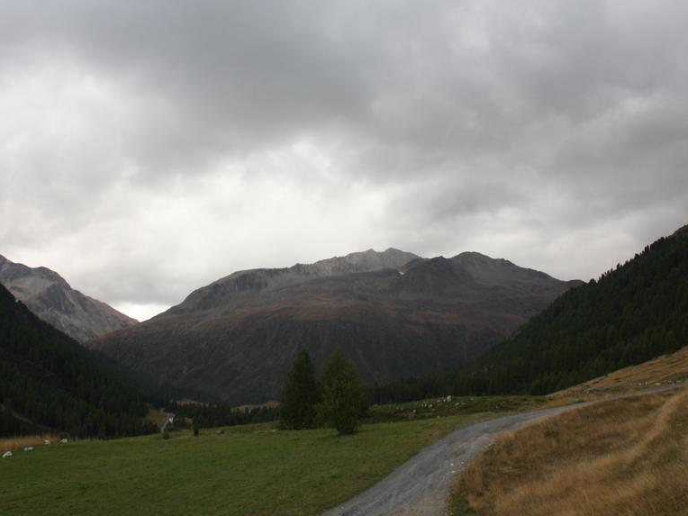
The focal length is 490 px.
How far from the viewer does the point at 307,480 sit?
3074 centimetres

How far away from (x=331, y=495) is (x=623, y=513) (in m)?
17.2

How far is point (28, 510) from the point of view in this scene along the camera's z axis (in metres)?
25.7

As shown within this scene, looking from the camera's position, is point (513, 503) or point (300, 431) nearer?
point (513, 503)

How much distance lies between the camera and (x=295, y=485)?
29618 mm

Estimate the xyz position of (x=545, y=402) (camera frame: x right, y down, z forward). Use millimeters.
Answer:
(27633, 20229, 71522)

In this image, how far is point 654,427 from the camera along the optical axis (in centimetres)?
2466

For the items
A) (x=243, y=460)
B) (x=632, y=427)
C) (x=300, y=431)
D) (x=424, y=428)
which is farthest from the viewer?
(x=300, y=431)

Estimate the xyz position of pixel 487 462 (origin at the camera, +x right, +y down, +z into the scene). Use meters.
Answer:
(8.45, 12.31, 30.52)

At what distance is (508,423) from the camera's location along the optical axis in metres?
44.5

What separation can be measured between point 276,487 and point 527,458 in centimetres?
1513

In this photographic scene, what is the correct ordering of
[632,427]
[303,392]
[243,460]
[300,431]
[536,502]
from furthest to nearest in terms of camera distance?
[303,392] → [300,431] → [243,460] → [632,427] → [536,502]

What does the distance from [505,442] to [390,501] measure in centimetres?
1175

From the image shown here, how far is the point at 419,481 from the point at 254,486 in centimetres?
985

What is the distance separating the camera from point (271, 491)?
28.6m

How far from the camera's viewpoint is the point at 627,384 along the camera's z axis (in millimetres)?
83614

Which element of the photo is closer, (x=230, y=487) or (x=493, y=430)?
(x=230, y=487)

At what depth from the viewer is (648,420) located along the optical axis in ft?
108

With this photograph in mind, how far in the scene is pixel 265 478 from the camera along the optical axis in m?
31.9

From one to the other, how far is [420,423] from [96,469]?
31.5 metres

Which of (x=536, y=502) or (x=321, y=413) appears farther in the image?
(x=321, y=413)

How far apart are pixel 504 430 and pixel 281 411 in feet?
130

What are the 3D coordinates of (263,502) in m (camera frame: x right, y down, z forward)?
(-4.41, 13.22, 26.44)
